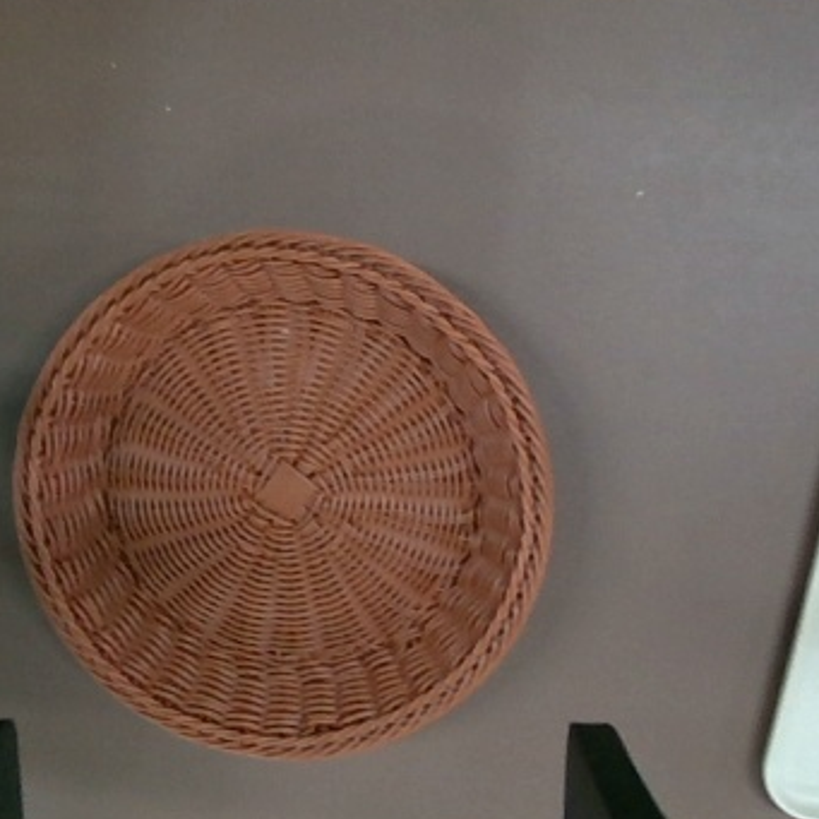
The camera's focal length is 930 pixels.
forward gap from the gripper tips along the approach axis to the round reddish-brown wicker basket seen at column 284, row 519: 38.3 cm.
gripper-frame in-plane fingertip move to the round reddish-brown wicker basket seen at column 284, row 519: Left: 3.6 cm, then down: 6.0 cm.
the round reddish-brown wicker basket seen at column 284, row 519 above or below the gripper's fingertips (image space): Above.
